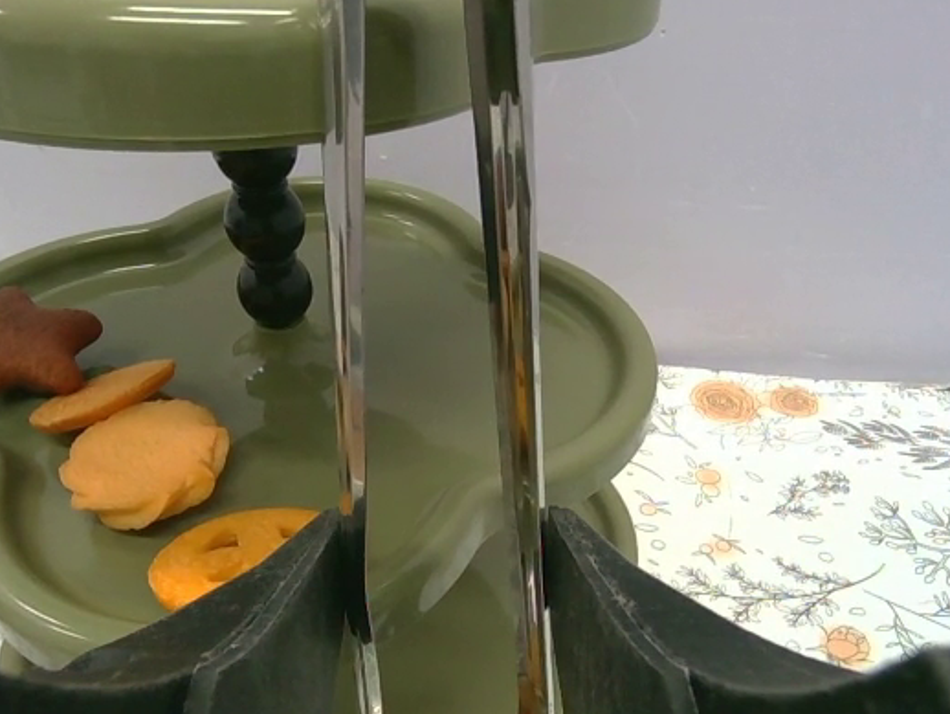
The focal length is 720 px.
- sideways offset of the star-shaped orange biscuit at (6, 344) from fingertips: left: 0.134 m
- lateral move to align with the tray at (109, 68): left: 0.041 m
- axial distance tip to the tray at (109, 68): 0.009 m
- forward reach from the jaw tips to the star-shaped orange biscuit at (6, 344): 0.078 m
